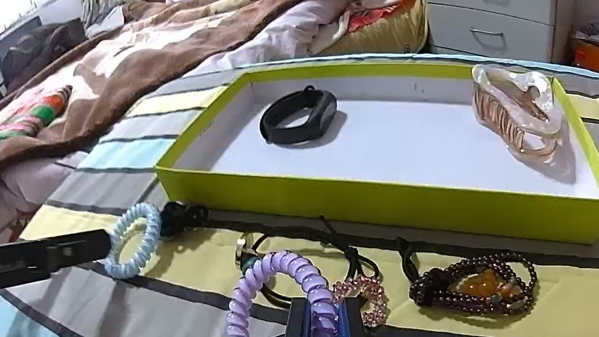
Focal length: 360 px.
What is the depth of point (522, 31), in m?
0.745
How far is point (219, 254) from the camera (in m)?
0.203
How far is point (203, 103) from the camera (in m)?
0.366
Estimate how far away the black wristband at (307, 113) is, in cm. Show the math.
Physical size ≈ 6.3 cm
Endpoints: (261, 133), (336, 102)
Size in pixels = √((336 - 261)² + (133 - 102)²) = 81 px
Depth = focal length · physical size / size in pixels = 360 · 6.3 / 81 = 28.0 cm
